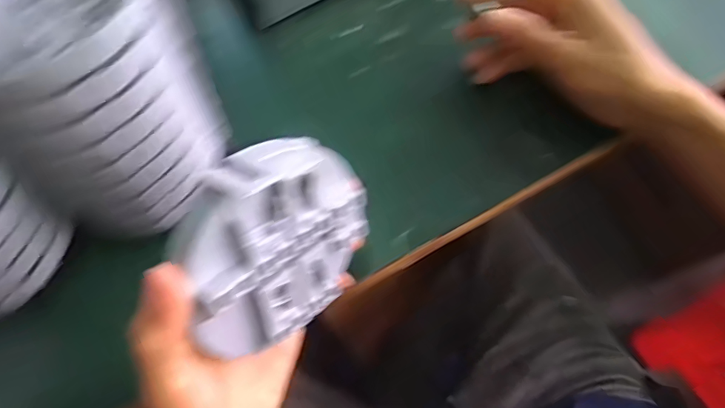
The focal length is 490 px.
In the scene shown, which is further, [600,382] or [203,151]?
[600,382]

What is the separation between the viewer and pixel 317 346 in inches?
28.64

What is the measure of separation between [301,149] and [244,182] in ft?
0.138

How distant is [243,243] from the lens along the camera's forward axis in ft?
0.663

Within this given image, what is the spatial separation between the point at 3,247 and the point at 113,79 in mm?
137

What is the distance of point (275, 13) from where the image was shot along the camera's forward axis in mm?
409

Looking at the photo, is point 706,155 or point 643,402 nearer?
point 706,155

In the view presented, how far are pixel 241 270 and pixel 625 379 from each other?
445 mm

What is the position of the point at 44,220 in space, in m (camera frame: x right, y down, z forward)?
(-0.205, 0.011, 0.319)

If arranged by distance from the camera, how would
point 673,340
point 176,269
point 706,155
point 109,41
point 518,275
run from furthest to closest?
1. point 673,340
2. point 518,275
3. point 706,155
4. point 109,41
5. point 176,269

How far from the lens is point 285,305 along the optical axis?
0.770 ft

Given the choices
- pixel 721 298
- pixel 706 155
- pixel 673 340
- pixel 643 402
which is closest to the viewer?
pixel 706 155

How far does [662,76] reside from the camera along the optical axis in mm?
310

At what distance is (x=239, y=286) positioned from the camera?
0.201 metres

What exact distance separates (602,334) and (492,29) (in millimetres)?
368

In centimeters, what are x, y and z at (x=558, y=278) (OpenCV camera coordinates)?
(24.0, 9.2, 59.4)

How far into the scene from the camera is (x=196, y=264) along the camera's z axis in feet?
0.631

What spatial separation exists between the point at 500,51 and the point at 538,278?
1.141 ft

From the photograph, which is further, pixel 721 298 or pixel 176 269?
pixel 721 298

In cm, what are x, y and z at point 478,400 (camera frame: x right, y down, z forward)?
(12.4, 21.2, 52.1)

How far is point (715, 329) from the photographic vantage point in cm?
86.7

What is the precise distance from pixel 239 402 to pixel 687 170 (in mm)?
327

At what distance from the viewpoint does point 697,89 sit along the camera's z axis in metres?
0.309
